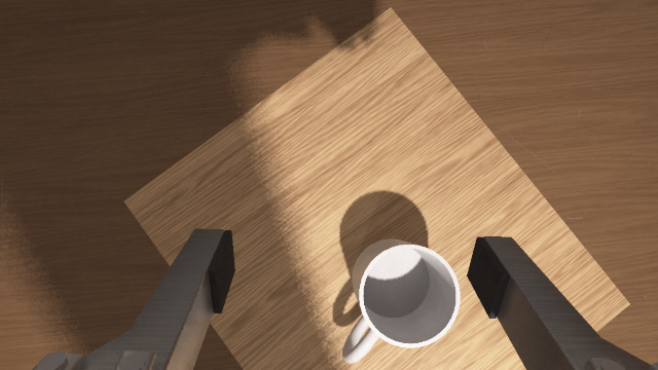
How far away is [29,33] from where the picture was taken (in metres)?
0.37

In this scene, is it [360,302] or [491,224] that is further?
[491,224]

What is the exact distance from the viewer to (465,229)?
35.4cm

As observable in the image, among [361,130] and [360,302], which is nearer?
[360,302]

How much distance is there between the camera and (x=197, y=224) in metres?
0.35

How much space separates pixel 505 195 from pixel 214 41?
325 millimetres

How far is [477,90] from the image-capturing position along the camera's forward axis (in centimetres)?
36.7

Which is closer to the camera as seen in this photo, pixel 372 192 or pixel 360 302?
pixel 360 302

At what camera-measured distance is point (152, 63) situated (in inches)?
14.45

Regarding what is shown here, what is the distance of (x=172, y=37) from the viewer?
0.37 metres

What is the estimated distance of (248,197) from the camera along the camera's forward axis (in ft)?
1.17

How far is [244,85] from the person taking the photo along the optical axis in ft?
1.20

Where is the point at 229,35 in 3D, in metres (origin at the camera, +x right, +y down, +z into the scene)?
(-0.099, -0.150, 0.370)

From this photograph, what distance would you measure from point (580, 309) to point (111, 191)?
0.46 m

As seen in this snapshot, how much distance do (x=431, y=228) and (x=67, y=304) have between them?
0.35m

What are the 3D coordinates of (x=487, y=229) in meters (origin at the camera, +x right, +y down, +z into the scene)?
(0.152, 0.043, 0.355)

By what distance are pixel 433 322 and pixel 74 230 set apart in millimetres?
337
